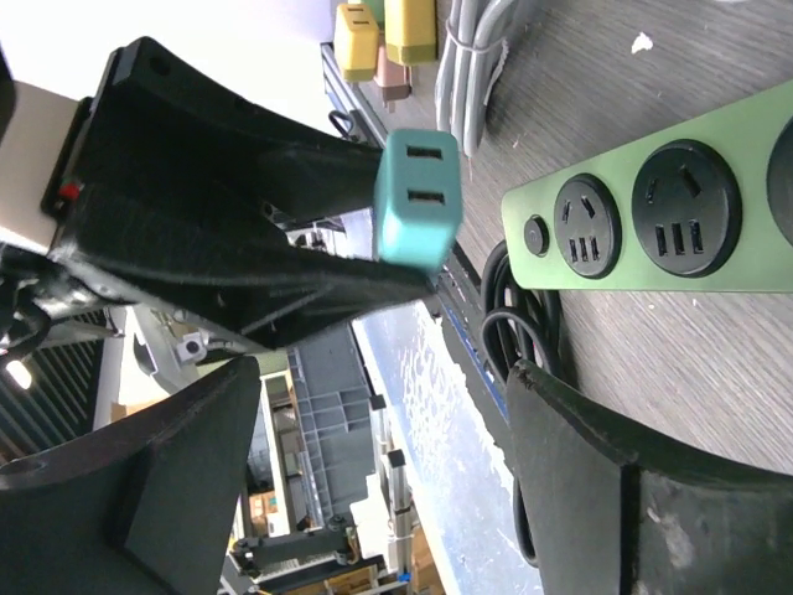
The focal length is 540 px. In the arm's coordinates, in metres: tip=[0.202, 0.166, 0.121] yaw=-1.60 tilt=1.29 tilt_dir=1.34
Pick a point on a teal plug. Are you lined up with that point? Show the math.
Teal plug: at (420, 180)
Going straight down, the gripper lands at: (720, 294)
Gap right in the picture: about -0.052 m
Gap up in the picture: about 0.027 m
Picture right, in the arm's axes = (cos(yaw), sin(yaw)) = (cos(-1.60), sin(-1.60)) = (-0.029, -1.000)
Picture up, in the arm's axes = (-sin(yaw), cos(yaw)) = (1.000, -0.029)
Move = gap right * picture right + gap up * picture up = -0.052 * (-0.029, -1.000) + 0.027 * (1.000, -0.029) = (0.029, 0.051) m
New position = tip + move = (0.202, 0.166) + (0.029, 0.051) = (0.231, 0.217) m
Distance to move = sqrt(0.029^2 + 0.051^2) = 0.059 m
Lined up (within 0.02 m)? 0.059 >= 0.02, so no
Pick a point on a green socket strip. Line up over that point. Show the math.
Green socket strip: at (766, 267)
Going straight down, the gripper lands at: (720, 294)
Gap right in the picture: about 0.030 m
Gap up in the picture: about 0.038 m
Picture right, in the arm's axes = (cos(yaw), sin(yaw)) = (cos(-1.60), sin(-1.60)) = (-0.029, -1.000)
Picture up, in the arm's axes = (-sin(yaw), cos(yaw)) = (1.000, -0.029)
Move = gap right * picture right + gap up * picture up = 0.030 * (-0.029, -1.000) + 0.038 * (1.000, -0.029) = (0.037, -0.031) m
New position = tip + move = (0.202, 0.166) + (0.037, -0.031) = (0.239, 0.135) m
Distance to move = sqrt(0.037^2 + (-0.031)^2) = 0.048 m
Lined up to begin with (within 0.02 m)? 0.048 >= 0.02, so no
